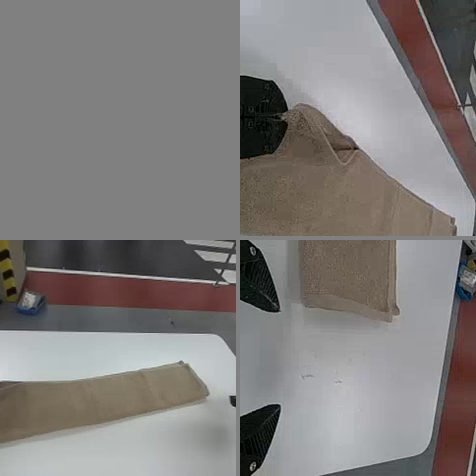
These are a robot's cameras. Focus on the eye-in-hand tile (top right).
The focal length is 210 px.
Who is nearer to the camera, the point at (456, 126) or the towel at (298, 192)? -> towel at (298, 192)
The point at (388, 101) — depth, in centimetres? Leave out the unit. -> 48.8
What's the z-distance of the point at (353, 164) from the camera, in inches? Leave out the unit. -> 14.6
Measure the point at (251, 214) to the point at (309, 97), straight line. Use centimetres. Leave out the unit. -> 17.1
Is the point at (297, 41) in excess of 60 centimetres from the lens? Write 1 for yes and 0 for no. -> 0
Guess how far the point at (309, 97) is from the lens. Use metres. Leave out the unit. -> 0.326
